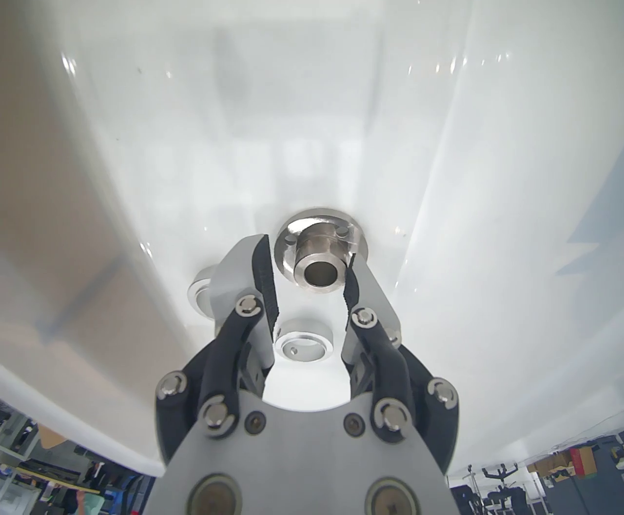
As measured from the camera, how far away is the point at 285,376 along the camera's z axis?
25.1 cm

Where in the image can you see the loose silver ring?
(303,339)

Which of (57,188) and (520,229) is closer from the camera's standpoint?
(57,188)

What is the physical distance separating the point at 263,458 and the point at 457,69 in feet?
0.491

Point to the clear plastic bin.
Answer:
(438, 146)

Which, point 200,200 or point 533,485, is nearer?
point 200,200

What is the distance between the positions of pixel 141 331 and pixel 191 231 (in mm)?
83

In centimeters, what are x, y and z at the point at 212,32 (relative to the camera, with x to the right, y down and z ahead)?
(-3.6, -9.0, 8.6)

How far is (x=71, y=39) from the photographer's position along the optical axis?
0.085m

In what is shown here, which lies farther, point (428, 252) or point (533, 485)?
point (533, 485)

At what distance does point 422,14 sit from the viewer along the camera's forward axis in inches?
3.15

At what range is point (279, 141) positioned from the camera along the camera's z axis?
11.1 centimetres

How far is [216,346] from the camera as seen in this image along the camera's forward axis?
0.077m

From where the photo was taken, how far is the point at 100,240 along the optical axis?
0.129m

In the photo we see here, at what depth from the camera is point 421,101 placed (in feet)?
0.321

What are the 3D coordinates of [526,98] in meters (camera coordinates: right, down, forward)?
(0.099, -0.072, 0.093)

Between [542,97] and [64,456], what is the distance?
462.1 centimetres

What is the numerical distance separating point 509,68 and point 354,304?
11.9 centimetres

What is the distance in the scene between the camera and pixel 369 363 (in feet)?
0.245
